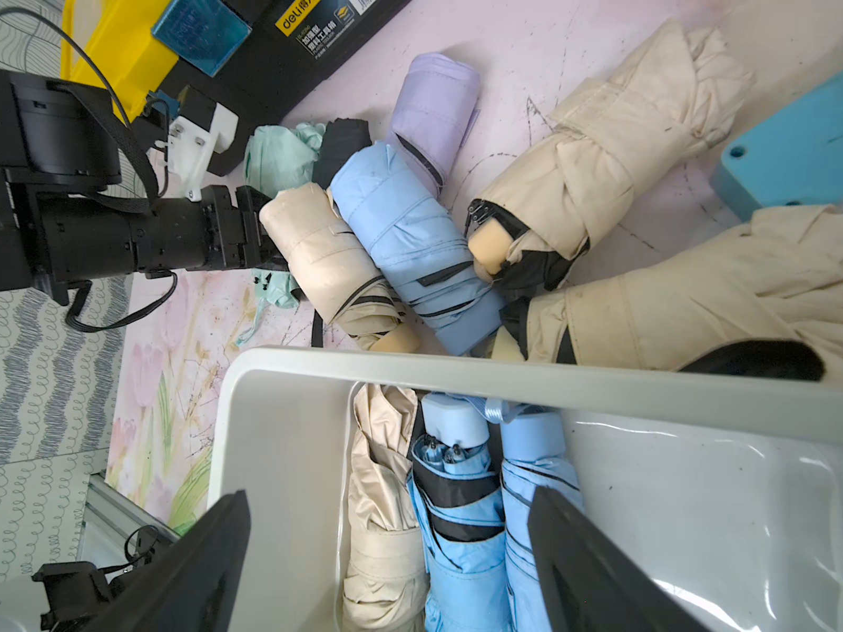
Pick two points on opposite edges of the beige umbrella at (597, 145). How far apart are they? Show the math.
Physical span ≈ 7.1 cm
Edges: (560, 103), (640, 194)
Apparent span = sqrt((640 - 560)^2 + (194 - 103)^2) = 121 px
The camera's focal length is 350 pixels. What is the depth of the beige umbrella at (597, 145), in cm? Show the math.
Distance = focal length * physical span / apparent span = 350 * 7.1 / 121 = 20.5 cm
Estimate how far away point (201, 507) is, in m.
0.443
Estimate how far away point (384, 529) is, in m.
0.240
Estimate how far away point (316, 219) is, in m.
0.277
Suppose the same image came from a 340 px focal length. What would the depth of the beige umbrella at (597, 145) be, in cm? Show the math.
Distance = focal length * physical span / apparent span = 340 * 7.1 / 121 = 20.0 cm
